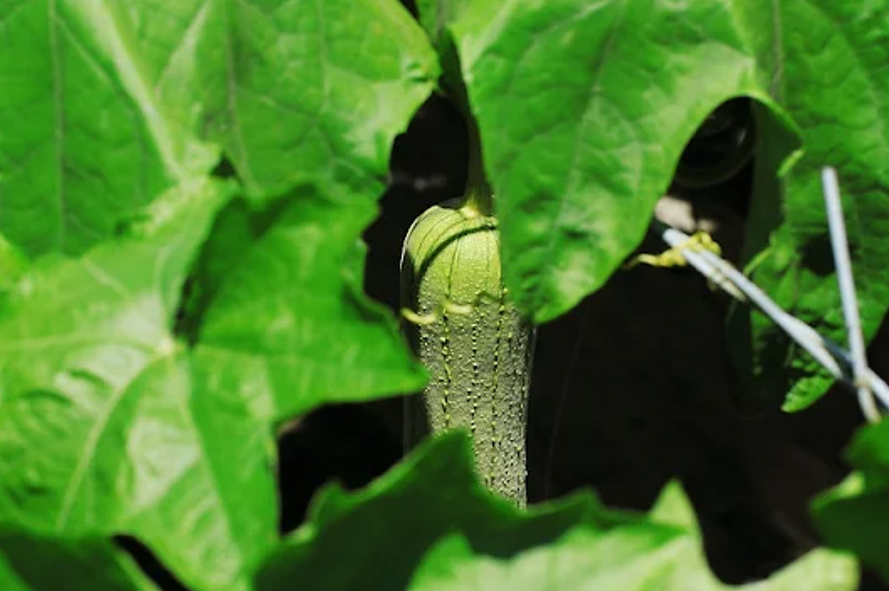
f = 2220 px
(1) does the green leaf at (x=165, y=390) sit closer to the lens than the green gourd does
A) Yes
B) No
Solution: A
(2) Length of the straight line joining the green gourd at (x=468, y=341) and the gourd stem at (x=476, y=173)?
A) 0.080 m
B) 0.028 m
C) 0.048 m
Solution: A
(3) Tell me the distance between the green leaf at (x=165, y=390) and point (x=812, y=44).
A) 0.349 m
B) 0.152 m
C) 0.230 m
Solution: A
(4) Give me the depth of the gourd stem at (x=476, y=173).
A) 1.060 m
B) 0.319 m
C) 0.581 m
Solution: A
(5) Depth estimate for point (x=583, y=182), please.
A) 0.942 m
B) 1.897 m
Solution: A
